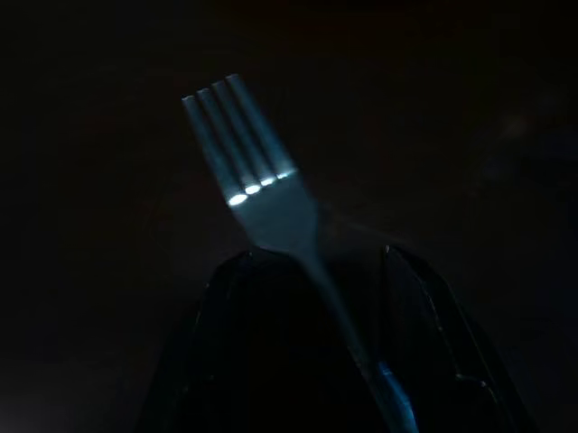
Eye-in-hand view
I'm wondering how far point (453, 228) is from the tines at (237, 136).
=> It's about 7.0 cm.
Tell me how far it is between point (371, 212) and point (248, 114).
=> Best guess: 4.8 cm.
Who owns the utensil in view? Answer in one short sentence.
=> The photo can't tell who owns it.
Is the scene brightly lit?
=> No, it's very dark.
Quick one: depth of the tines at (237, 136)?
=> Around 11.1 cm.
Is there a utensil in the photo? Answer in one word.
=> Yes
